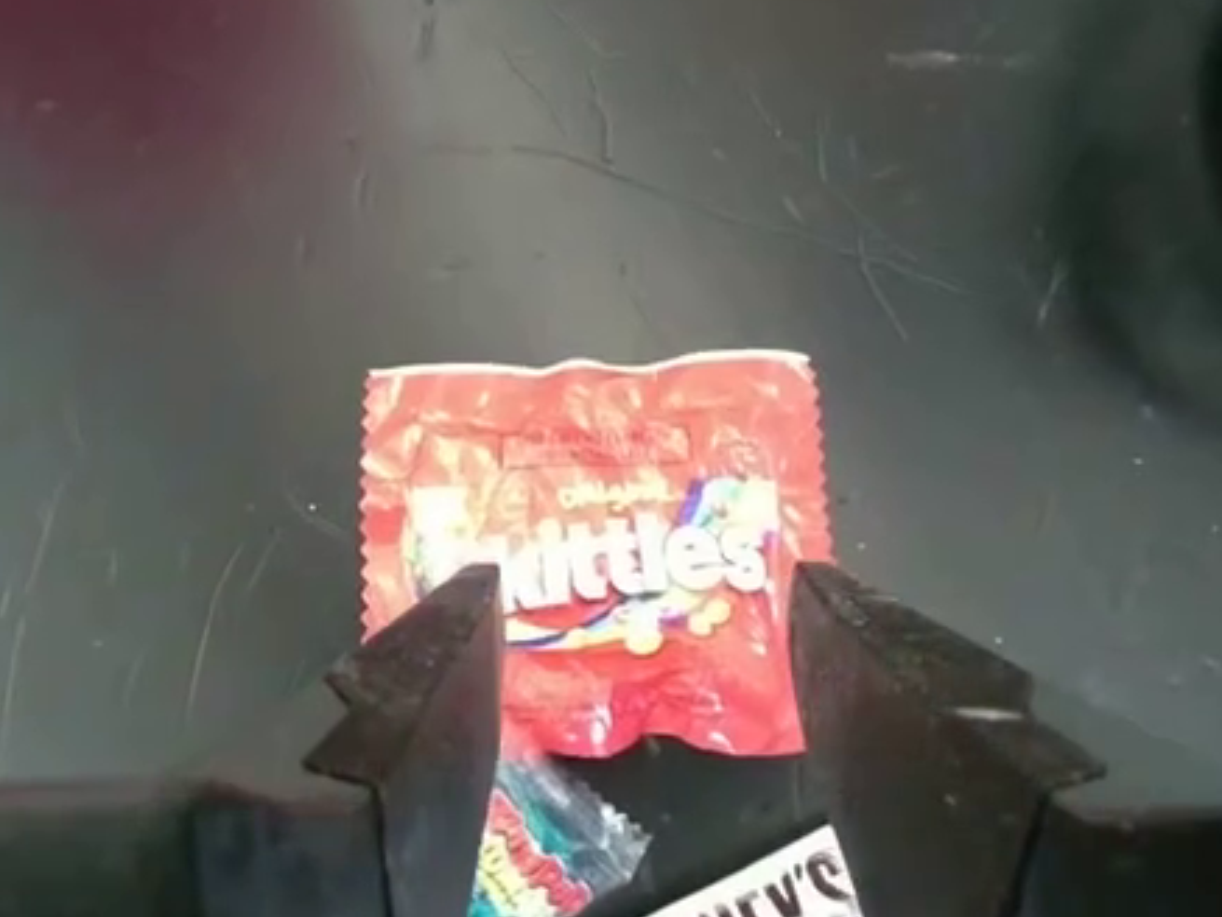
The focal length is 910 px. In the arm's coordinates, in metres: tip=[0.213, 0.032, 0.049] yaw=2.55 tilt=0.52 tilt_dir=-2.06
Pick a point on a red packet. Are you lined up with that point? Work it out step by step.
Red packet: at (597, 546)
Going straight down, the gripper lands at: (646, 603)
Gap right in the picture ≈ -0.009 m
Gap up in the picture ≈ 0.010 m
Picture right, in the arm's axes = (cos(yaw), sin(yaw)) = (cos(2.55), sin(2.55)) = (-0.830, 0.558)
Picture up, in the arm's axes = (-sin(yaw), cos(yaw)) = (-0.558, -0.830)
Move = gap right * picture right + gap up * picture up = -0.009 * (-0.830, 0.558) + 0.010 * (-0.558, -0.830) = (0.002, -0.013) m
New position = tip + move = (0.213, 0.032) + (0.002, -0.013) = (0.215, 0.019) m
Length of the move = sqrt(0.002^2 + (-0.013)^2) = 0.013 m
Lined up (within 0.02 m)? 0.013 < 0.02, so yes
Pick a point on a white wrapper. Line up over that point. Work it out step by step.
White wrapper: at (750, 915)
Going straight down, the gripper lands at: (646, 603)
Gap right in the picture ≈ 0.018 m
Gap up in the picture ≈ -0.053 m
Picture right, in the arm's axes = (cos(yaw), sin(yaw)) = (cos(2.55), sin(2.55)) = (-0.830, 0.558)
Picture up, in the arm's axes = (-sin(yaw), cos(yaw)) = (-0.558, -0.830)
Move = gap right * picture right + gap up * picture up = 0.018 * (-0.830, 0.558) + (-0.053) * (-0.558, -0.830) = (0.015, 0.054) m
New position = tip + move = (0.213, 0.032) + (0.015, 0.054) = (0.228, 0.086) m
Length of the move = sqrt(0.015^2 + 0.054^2) = 0.056 m
Lined up to begin with (within 0.02 m)? 0.056 >= 0.02, so no
